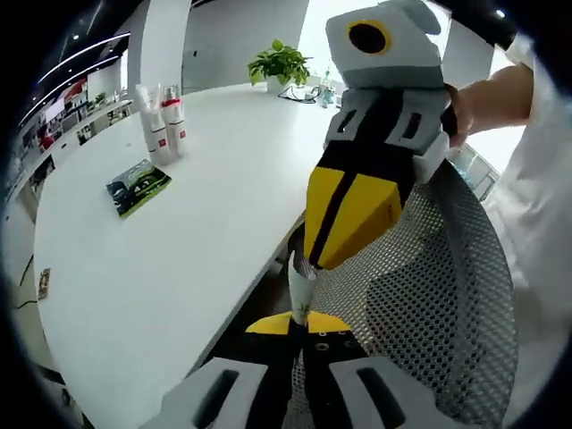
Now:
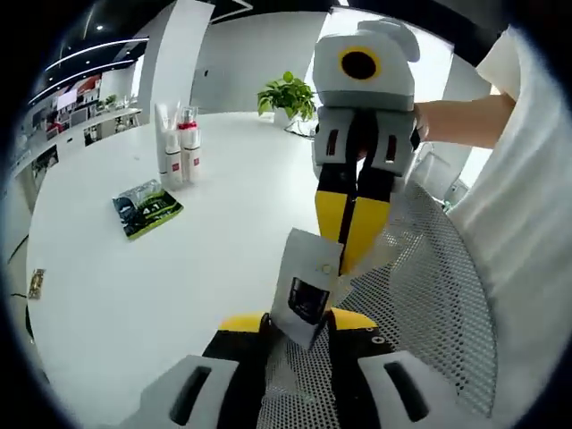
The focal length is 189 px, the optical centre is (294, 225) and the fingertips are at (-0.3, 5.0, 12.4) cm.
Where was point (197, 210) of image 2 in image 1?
[186, 180]
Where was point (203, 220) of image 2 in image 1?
[193, 189]
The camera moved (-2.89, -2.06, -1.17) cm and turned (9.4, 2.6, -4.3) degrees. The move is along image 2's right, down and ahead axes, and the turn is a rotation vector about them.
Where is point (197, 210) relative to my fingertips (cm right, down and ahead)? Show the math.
Match in image 1: (186, 180)
Lens distortion: too large to triangulate
Depth ≈ 29.7 cm
Right of the camera ≈ -17.0 cm
Down from the camera ≈ -2.6 cm
From the fingertips = (right, down, depth) - fingertips = (-17.0, -2.6, 29.7) - (-0.3, 5.0, 12.4) = (-16.7, -7.6, 17.3) cm
Is that point where the fingertips would close? no
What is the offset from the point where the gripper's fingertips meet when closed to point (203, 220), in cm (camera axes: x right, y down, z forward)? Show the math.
Match in image 1: (193, 189)
Lens distortion: too large to triangulate
Depth ≈ 28.4 cm
Right of the camera ≈ -15.0 cm
Down from the camera ≈ -0.9 cm
From the fingertips = (right, down, depth) - fingertips = (-15.0, -0.9, 28.4) - (-0.3, 5.0, 12.4) = (-14.7, -5.9, 16.0) cm
Is that point where the fingertips would close? no
